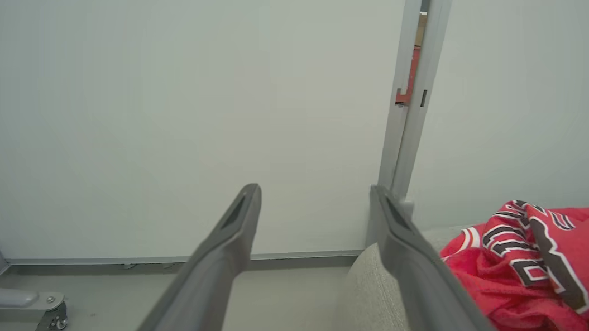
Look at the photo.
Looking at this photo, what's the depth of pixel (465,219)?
0.641 m
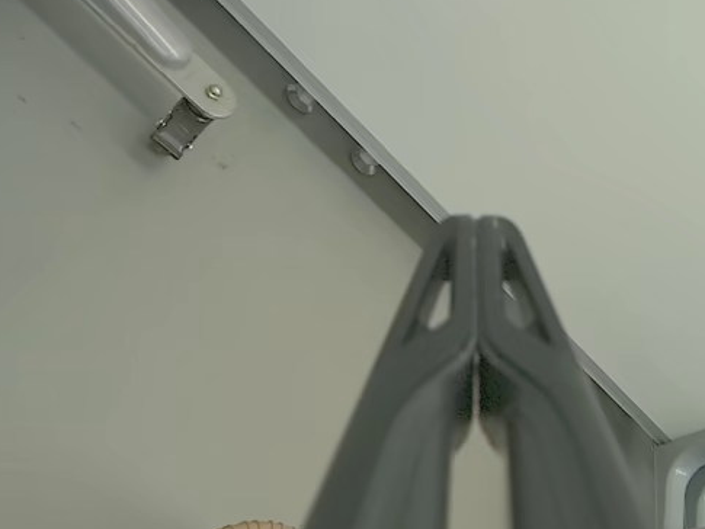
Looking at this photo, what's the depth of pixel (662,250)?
0.694 m
